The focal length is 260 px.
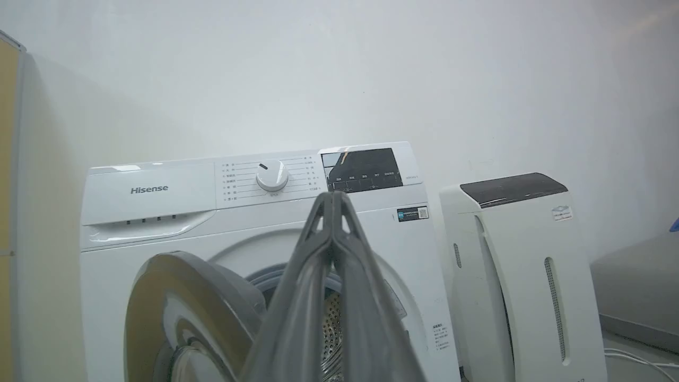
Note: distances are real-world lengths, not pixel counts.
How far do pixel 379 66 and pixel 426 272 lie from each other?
0.771 metres

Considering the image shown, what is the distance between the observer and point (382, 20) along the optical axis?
3.245ft

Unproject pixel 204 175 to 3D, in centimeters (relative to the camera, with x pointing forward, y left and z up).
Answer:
(43.4, 22.1, 1.5)

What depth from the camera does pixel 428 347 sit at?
471mm

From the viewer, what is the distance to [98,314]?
14.03 inches

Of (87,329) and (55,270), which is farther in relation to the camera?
(55,270)

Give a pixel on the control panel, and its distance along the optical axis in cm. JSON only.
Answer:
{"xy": [264, 178], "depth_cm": 43.0}

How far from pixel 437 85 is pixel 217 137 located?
82.6cm

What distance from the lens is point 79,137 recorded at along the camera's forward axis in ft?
2.433

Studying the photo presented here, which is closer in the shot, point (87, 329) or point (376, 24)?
point (87, 329)

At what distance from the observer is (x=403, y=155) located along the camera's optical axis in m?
0.524

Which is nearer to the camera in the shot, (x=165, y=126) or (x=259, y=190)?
(x=259, y=190)

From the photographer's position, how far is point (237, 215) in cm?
43.0

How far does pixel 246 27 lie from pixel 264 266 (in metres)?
0.843

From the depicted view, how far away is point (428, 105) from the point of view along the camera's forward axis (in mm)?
981

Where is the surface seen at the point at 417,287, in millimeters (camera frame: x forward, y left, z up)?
(482, -151, -192)

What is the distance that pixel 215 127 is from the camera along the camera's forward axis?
83.7cm

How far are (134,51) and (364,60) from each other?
763 mm
